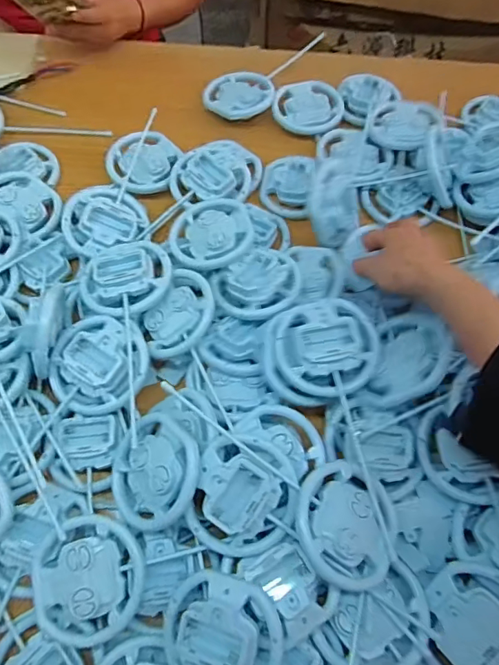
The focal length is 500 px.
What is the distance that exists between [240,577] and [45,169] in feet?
1.92

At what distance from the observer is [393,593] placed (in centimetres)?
44.9

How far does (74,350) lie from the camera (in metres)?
0.52

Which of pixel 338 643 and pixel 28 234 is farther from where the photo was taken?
pixel 28 234

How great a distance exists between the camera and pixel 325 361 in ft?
1.60

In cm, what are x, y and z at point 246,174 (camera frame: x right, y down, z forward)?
(-0.4, -21.0, 66.0)

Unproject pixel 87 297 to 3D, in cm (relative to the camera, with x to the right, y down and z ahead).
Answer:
(-18.3, -4.0, 56.2)

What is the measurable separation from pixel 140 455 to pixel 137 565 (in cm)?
9.6

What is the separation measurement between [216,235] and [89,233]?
155 mm

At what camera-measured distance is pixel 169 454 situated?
462 millimetres

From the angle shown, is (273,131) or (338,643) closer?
(338,643)

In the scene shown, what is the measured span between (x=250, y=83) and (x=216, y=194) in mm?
259

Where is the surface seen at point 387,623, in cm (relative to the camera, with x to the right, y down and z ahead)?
(12.0, 25.5, 43.5)

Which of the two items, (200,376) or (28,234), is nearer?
(200,376)

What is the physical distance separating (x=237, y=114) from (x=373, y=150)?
20.5 centimetres

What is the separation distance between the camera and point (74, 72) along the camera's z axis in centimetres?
79.9

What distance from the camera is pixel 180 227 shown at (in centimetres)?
61.2

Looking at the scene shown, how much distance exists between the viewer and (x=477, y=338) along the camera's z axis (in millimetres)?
407

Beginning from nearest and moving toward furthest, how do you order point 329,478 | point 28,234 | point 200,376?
point 329,478 → point 200,376 → point 28,234

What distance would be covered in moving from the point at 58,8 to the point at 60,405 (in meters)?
0.57

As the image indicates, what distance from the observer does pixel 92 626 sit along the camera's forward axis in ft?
1.50

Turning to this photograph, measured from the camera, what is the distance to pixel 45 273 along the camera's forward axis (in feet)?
1.98

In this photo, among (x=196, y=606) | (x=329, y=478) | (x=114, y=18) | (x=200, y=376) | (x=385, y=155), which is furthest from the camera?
(x=114, y=18)
